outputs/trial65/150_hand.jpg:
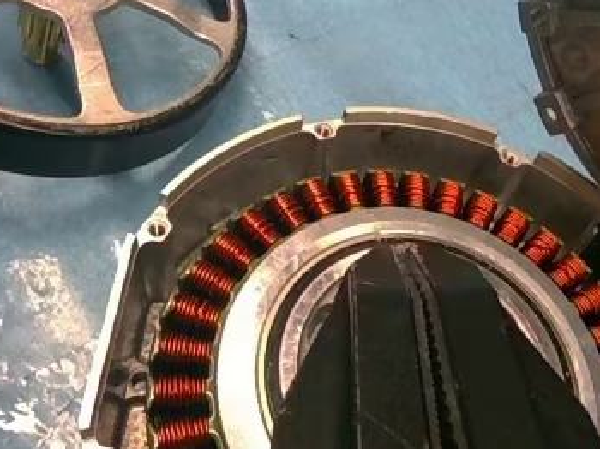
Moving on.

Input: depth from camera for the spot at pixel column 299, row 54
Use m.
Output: 0.180m
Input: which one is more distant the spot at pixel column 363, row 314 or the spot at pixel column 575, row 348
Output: The spot at pixel column 575, row 348
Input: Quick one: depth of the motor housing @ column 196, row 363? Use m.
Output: 0.102m
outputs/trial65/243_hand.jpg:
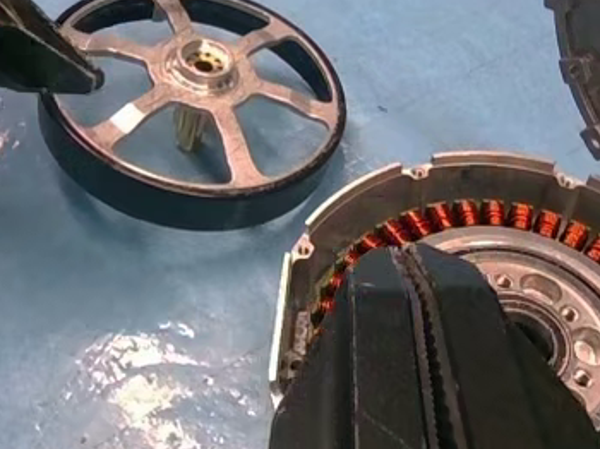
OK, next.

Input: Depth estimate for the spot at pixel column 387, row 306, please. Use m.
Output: 0.080m
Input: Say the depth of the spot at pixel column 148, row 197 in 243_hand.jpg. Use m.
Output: 0.171m
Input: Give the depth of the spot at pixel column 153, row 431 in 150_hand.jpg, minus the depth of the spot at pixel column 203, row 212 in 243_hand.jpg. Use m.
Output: -0.079m
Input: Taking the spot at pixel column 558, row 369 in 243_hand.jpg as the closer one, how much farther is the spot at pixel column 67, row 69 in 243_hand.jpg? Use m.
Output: 0.020m
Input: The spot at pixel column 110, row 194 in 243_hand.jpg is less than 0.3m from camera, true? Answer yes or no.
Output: Yes
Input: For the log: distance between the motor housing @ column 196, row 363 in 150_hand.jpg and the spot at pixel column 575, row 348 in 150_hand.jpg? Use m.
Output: 0.060m
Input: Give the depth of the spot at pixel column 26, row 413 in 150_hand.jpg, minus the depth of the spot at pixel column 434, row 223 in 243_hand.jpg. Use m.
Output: -0.036m
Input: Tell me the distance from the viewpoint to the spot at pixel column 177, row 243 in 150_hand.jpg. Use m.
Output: 0.110m
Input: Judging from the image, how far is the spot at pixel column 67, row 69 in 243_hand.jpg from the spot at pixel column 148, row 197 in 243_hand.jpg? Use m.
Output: 0.038m
